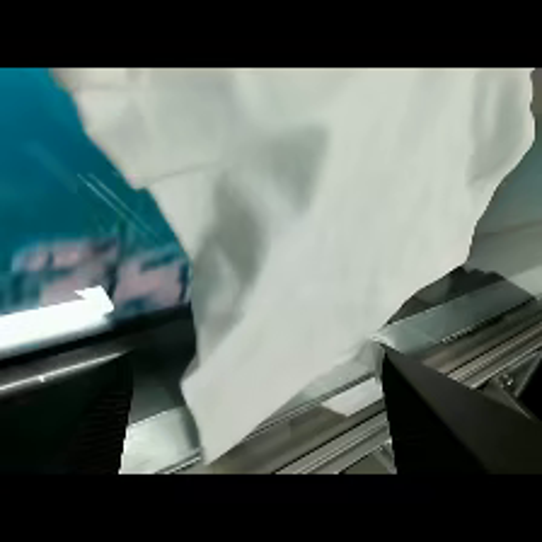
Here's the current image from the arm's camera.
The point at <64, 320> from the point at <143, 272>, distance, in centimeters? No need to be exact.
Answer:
Around 3 cm, point to point.
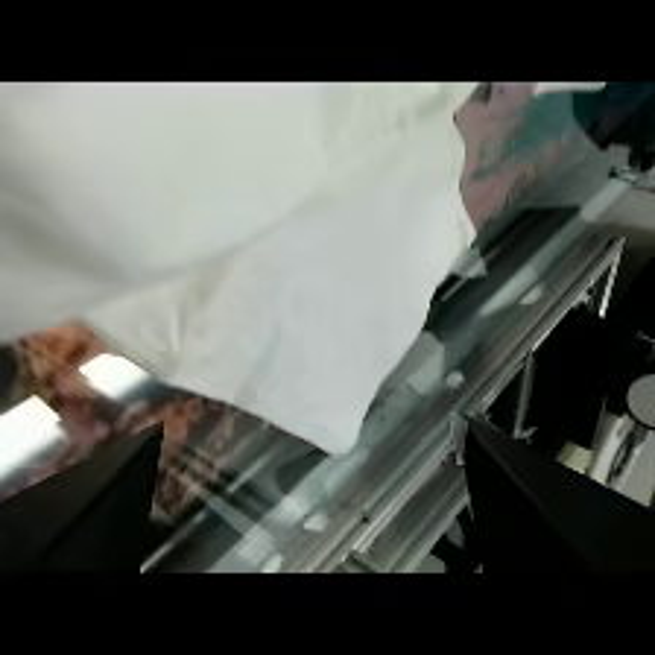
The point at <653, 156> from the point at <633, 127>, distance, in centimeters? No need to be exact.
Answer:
Around 4 cm, point to point.
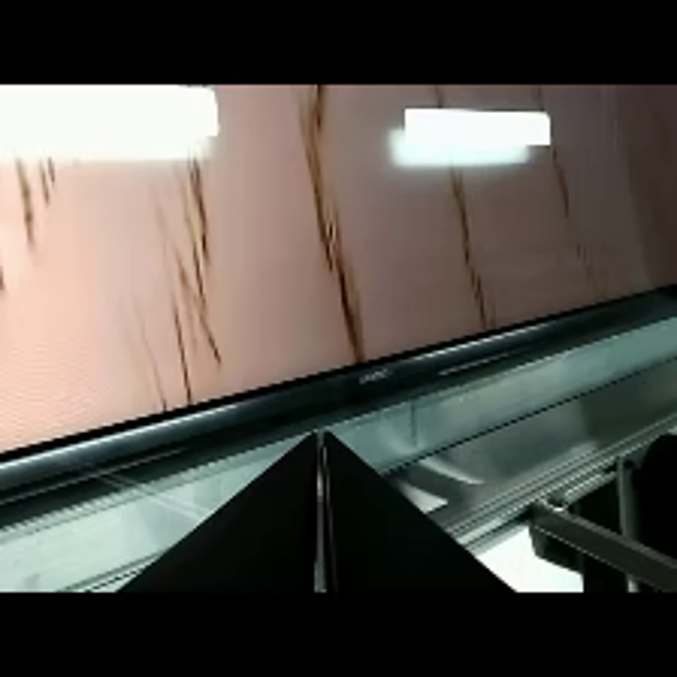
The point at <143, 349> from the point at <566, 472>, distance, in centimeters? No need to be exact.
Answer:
Around 37 cm, point to point.
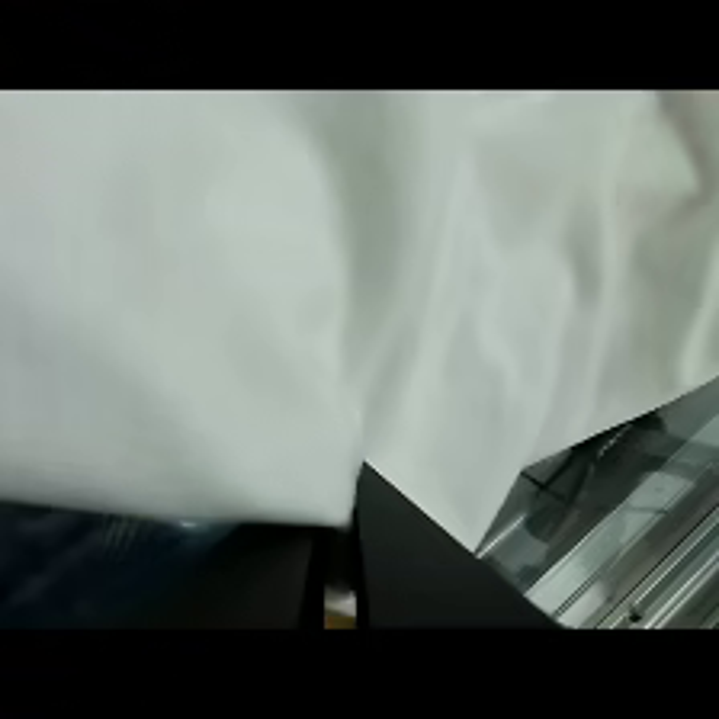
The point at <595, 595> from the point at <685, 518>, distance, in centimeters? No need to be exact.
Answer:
Around 8 cm, point to point.
